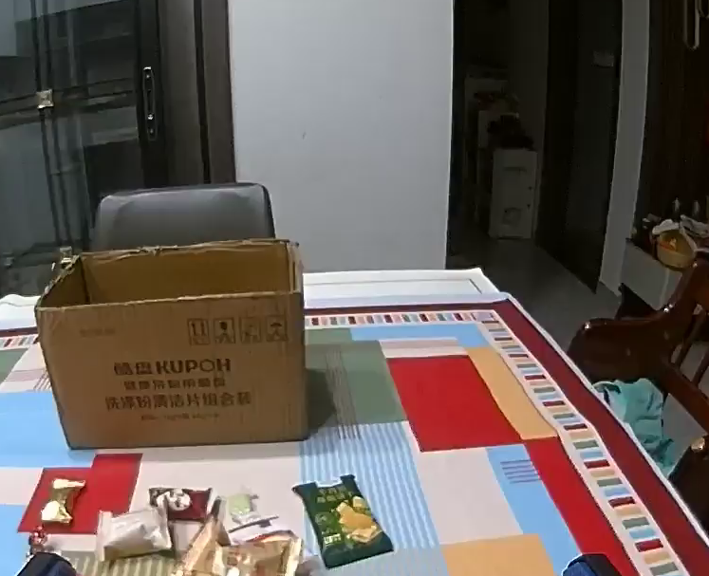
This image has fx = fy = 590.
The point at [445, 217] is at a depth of 167 cm.
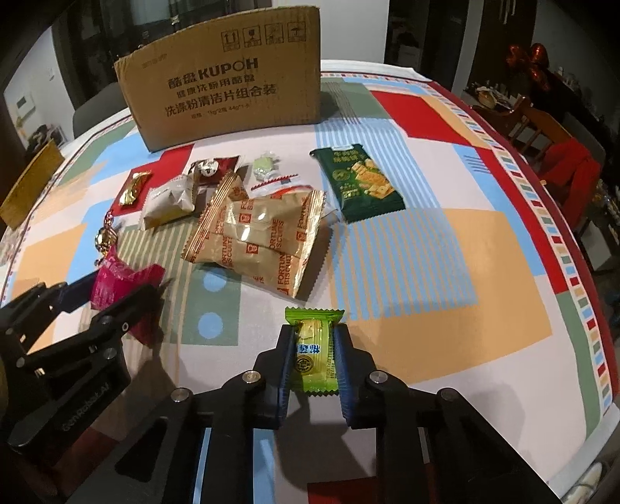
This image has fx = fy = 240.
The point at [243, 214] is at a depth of 13 cm.
